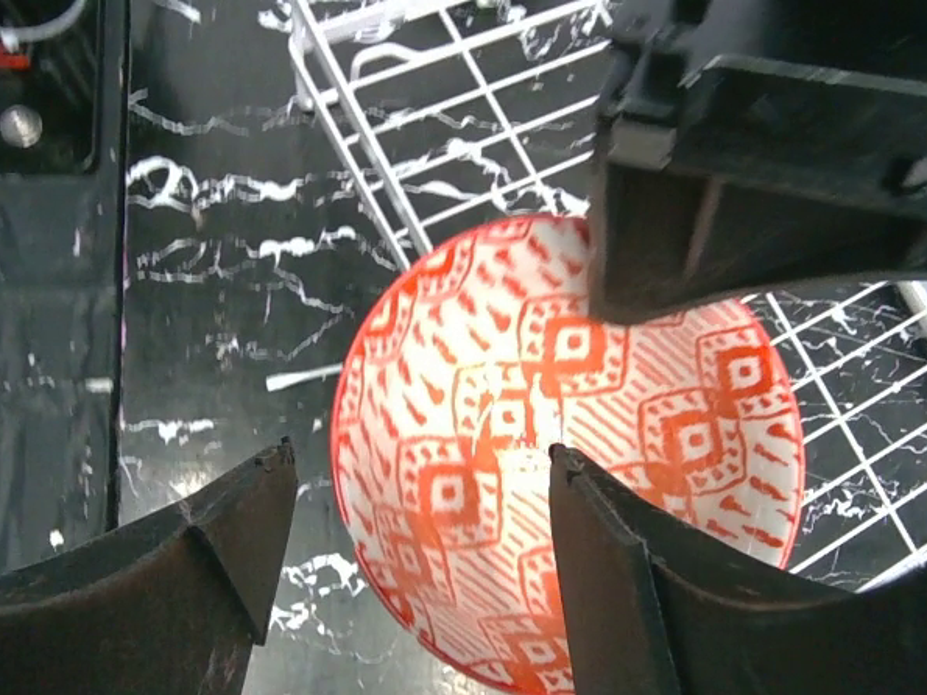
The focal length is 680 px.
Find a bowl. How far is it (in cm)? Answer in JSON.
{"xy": [486, 374], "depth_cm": 20.3}
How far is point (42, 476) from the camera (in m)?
0.327
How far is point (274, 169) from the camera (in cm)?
37.2
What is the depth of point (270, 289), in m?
0.360
